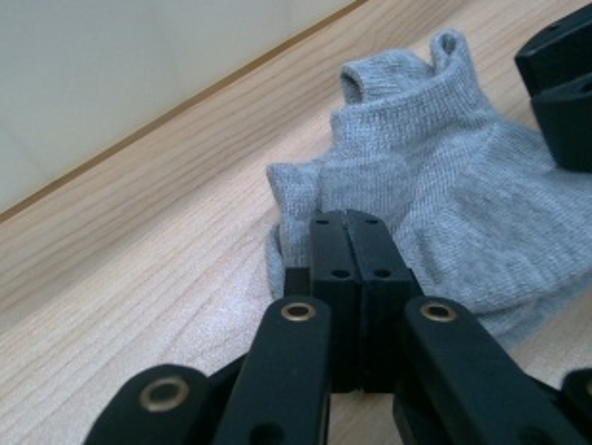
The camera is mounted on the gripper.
<question>From the camera's point of view, how much farther is the surface at (317, 31) than the surface at (234, 302)? Tell me briefly.</question>
<answer>About 7.6 cm further away.</answer>
<question>What distance is the surface at (43, 317) from the camera at? Tell me briefly.</question>
<answer>It's roughly 12.3 cm from the lens.</answer>
<question>I wonder if the surface at (56, 292) is further away from the camera than the surface at (368, 39).</question>
<answer>no</answer>
<question>What's the camera depth reading for the surface at (242, 183)? Tell me briefly.</question>
<answer>I'd estimate 14.6 cm.</answer>
<question>If you measured straight from the surface at (43, 317) to the surface at (271, 150) with a ruler, what would you get? Tell me briefly.</question>
<answer>roughly 9.1 cm</answer>
<question>Depth to the surface at (271, 150), please. Tell me briefly.</question>
<answer>I'd estimate 15.4 cm.</answer>
